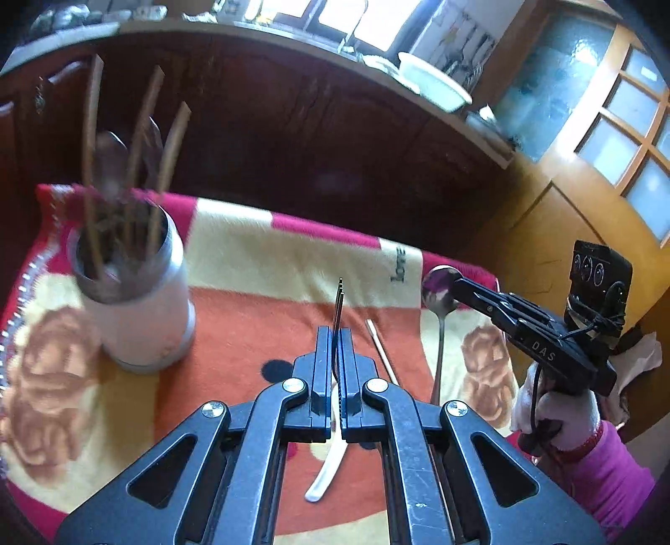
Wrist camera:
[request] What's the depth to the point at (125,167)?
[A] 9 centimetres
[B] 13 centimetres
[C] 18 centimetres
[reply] [B]
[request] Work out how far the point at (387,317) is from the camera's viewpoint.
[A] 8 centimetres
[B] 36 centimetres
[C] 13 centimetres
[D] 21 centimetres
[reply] [B]
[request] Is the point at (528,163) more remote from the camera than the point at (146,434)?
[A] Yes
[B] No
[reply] [A]
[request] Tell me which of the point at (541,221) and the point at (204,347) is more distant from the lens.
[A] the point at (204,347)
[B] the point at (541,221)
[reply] [B]
